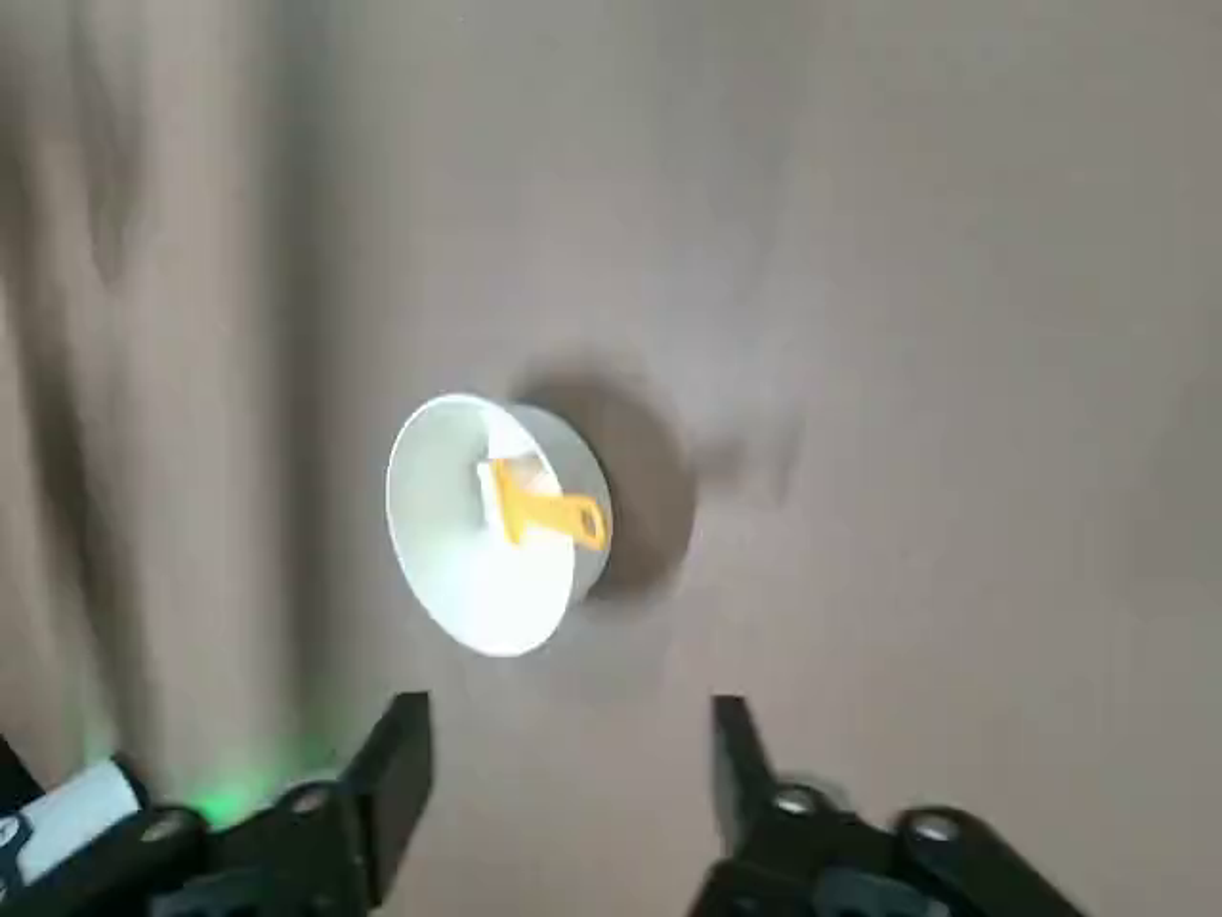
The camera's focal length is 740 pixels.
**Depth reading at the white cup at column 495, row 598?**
Roughly 0.356 m

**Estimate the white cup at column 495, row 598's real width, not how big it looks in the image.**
Roughly 0.114 m

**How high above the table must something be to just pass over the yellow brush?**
Roughly 0.066 m

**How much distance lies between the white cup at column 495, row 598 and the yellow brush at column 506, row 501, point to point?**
Roughly 0.049 m

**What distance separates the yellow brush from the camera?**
Roughly 0.346 m

